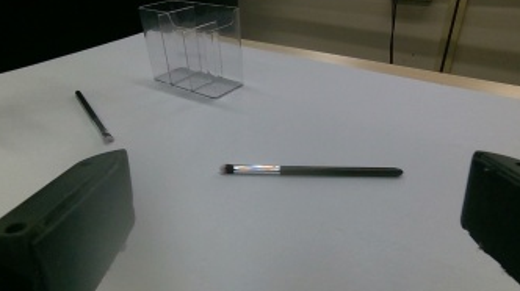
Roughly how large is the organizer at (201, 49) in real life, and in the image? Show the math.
True span: about 12.6 cm
Opposite edges: (188, 2), (194, 93)
Apparent span = sqrt((194 - 188)^2 + (93 - 2)^2) = 91 px
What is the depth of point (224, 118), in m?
0.384
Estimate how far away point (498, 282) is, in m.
0.197
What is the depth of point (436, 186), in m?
0.271
